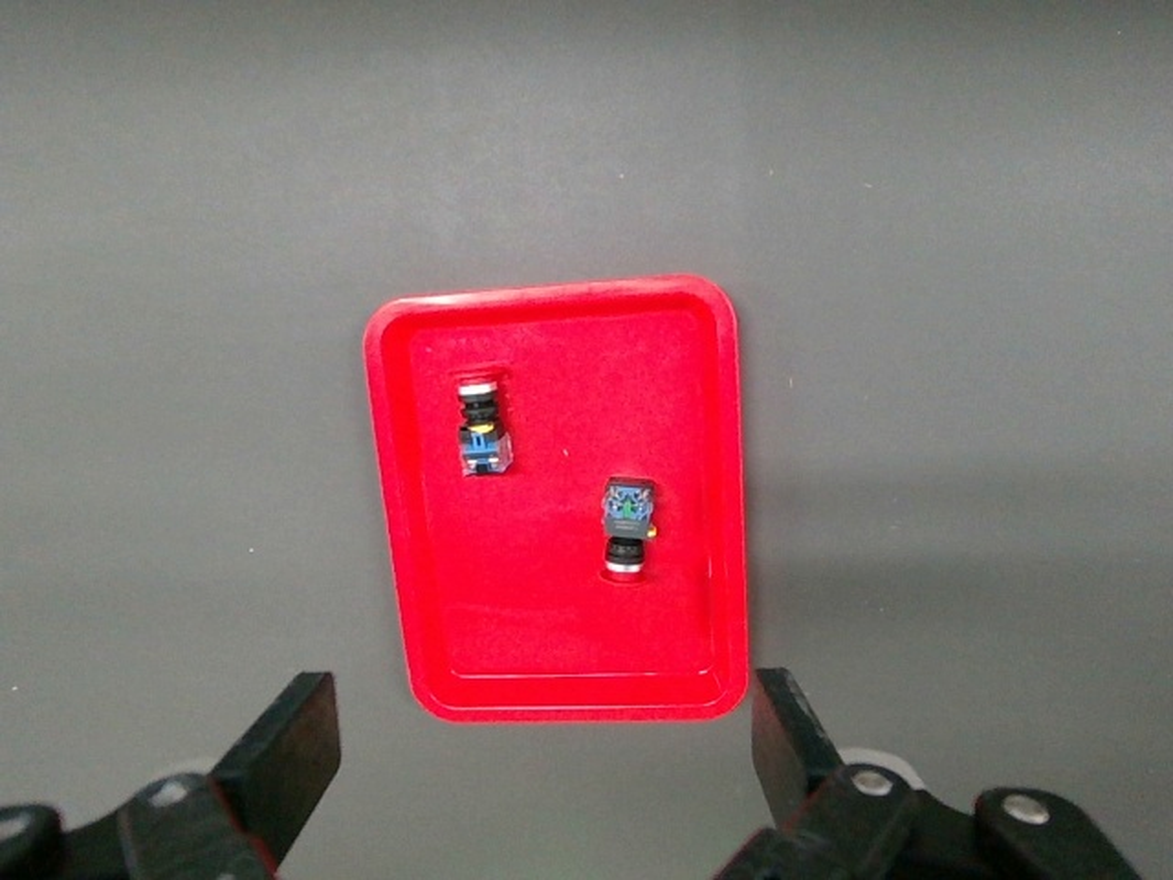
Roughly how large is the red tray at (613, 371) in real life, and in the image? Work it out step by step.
Physical size ~ 33.2 cm
Opposite edges: (548, 287), (569, 719)
Size in the image = sqrt((569 - 548)**2 + (719 - 287)**2) = 433 px
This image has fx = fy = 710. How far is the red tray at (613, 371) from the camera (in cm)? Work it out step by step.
Depth = focal length * physical size / size in the image = 710 * 33.2 / 433 = 54.4 cm
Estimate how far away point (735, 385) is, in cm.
49.5
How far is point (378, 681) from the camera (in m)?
0.592
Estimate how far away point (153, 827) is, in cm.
9.8
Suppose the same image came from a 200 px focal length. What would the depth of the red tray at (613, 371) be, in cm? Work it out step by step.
Depth = focal length * physical size / size in the image = 200 * 33.2 / 433 = 15.3 cm
